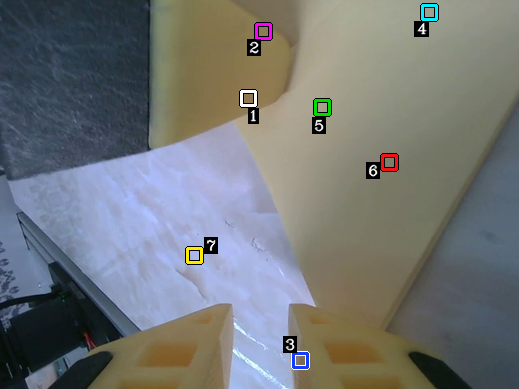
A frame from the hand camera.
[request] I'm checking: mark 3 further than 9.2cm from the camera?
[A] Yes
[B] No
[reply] B
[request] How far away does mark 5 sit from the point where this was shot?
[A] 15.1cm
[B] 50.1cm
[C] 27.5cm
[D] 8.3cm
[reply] D
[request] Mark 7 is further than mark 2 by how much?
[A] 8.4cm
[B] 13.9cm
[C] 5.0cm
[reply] A
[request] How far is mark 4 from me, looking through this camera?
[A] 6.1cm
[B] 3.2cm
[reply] A
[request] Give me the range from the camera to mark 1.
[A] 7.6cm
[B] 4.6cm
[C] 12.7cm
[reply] A
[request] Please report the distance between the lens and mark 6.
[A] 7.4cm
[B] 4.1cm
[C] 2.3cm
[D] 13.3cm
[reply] A
